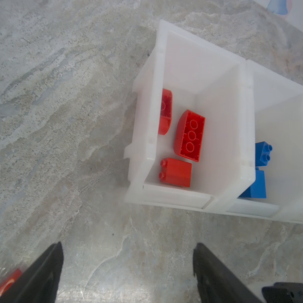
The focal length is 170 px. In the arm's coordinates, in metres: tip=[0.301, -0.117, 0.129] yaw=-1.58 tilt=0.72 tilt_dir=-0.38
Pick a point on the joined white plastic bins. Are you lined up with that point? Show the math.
Joined white plastic bins: at (144, 126)
Spot straight below the gripper: (96, 219)
Gap right in the picture ~ 0.035 m
Gap up in the picture ~ 0.090 m
Picture right, in the arm's axes = (cos(yaw), sin(yaw)) = (cos(-1.58), sin(-1.58)) = (-0.009, -1.000)
Picture up, in the arm's axes = (-sin(yaw), cos(yaw)) = (1.000, -0.009)
Move = gap right * picture right + gap up * picture up = 0.035 * (-0.009, -1.000) + 0.090 * (1.000, -0.009) = (0.090, -0.036) m
New position = tip + move = (0.301, -0.117) + (0.090, -0.036) = (0.391, -0.153) m
Distance to move = sqrt(0.090**2 + (-0.036)**2) = 0.097 m
Lined up (within 0.02 m)? 0.097 >= 0.02, so no
